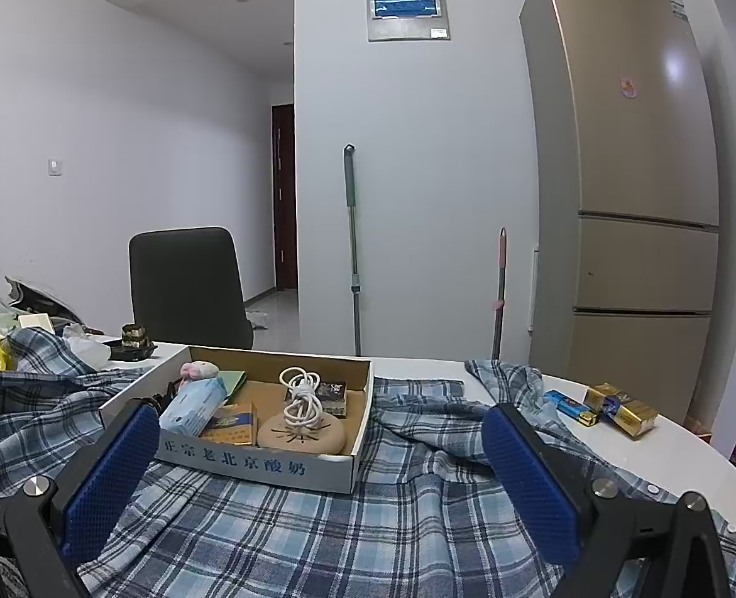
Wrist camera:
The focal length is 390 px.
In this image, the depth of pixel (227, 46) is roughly 2692 mm.
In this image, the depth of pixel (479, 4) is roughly 1176 mm.
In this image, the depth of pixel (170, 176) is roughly 2418 mm.
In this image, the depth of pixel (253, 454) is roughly 271 mm.
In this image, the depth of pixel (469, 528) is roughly 235 mm.
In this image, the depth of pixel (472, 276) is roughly 1435 mm.
